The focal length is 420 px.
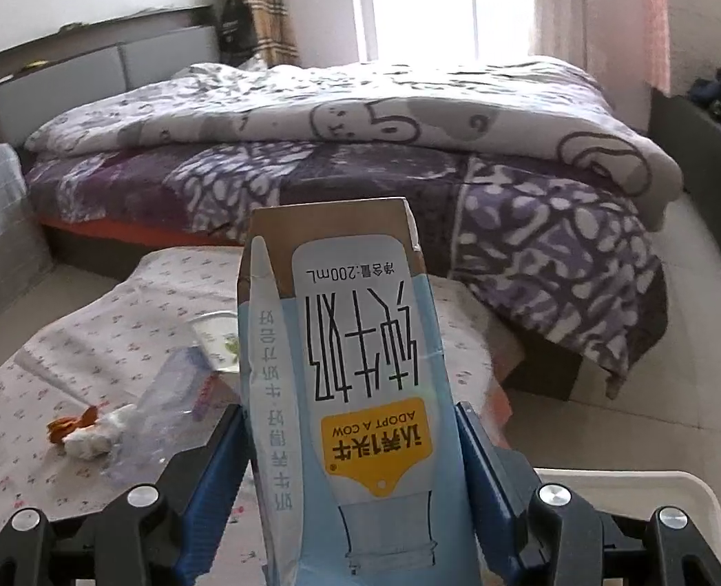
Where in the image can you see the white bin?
(696, 487)

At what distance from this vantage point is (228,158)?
29.73 inches

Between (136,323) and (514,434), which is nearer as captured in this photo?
(136,323)

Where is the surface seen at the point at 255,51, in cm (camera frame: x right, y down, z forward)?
(-62.9, -148.4, 224.9)

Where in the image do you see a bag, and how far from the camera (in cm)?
[165,418], 32.4 cm

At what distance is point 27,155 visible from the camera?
4.270 feet

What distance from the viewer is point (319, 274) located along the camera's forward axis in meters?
0.114

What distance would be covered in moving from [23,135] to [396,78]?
1.514 metres

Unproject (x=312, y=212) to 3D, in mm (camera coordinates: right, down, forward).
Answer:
(-14, -24, 124)

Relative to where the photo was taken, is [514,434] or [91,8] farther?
[91,8]

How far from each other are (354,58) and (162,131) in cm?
197.4

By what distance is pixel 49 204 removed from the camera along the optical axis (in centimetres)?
106.9

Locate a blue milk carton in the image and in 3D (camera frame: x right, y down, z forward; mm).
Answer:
(359,425), at (0, 31, 97)

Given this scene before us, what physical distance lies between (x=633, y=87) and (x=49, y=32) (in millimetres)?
2988

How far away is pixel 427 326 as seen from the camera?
0.357 ft

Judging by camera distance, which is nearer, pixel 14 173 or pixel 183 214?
pixel 183 214

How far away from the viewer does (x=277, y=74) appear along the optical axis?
1.741 metres

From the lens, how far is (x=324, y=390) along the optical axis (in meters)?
0.101

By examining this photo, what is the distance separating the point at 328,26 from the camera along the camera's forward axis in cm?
241.9
